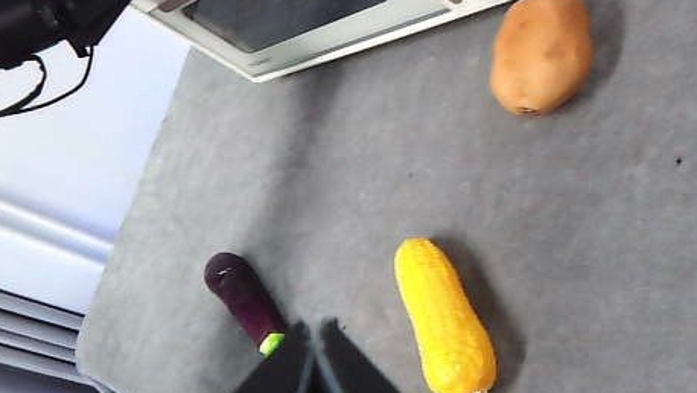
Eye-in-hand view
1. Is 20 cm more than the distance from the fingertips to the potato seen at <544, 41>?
nope
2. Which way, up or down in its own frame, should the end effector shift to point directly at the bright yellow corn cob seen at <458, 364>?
down
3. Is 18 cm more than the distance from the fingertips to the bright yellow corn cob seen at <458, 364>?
nope
